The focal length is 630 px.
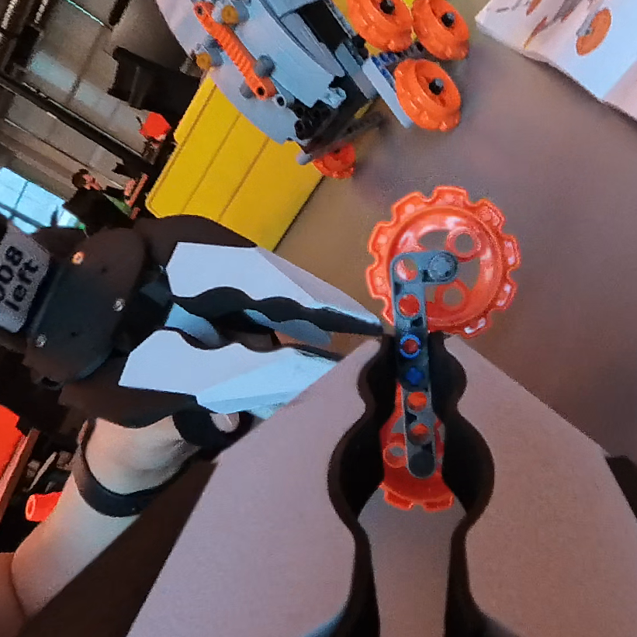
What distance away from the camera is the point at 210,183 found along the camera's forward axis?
20.15 inches

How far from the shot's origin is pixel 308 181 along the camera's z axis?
524 mm

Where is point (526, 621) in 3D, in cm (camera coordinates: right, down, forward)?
(2.4, 3.4, 6.4)

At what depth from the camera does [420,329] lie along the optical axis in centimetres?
14.3

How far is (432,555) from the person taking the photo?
0.180 m

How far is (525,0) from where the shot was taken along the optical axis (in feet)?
1.084

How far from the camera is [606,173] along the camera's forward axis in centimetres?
19.8

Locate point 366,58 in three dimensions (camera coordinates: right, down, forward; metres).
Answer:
(0.033, -0.139, 0.362)

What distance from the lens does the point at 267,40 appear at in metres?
0.343

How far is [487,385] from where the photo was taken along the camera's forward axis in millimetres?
109

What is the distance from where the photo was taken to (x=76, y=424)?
263.2 cm
